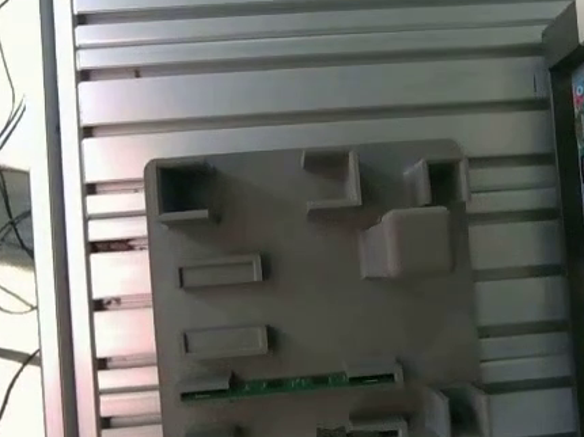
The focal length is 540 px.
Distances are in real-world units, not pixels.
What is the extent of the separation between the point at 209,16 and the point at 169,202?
140mm

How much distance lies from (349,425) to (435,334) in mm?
84

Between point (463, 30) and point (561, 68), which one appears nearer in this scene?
point (561, 68)

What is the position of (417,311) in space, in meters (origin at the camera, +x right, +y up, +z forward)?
(0.086, -0.063, 0.361)

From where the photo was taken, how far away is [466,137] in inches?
14.87

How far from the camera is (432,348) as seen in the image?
0.359m

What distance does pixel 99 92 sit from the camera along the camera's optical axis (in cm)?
38.1

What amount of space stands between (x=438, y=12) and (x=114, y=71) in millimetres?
231

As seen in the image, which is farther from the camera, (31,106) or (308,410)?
(31,106)

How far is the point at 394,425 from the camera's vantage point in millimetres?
332

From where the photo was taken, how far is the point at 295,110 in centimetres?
37.9

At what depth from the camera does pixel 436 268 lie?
8.90 inches

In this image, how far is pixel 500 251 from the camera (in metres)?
0.371

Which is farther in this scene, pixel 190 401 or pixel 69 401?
pixel 69 401

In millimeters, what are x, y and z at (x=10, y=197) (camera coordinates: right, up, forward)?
(-621, 46, 1211)

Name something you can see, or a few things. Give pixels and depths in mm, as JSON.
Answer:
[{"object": "grey holder", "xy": [288, 205], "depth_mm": 366}]

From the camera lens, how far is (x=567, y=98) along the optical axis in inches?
14.24

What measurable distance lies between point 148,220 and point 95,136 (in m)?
0.072
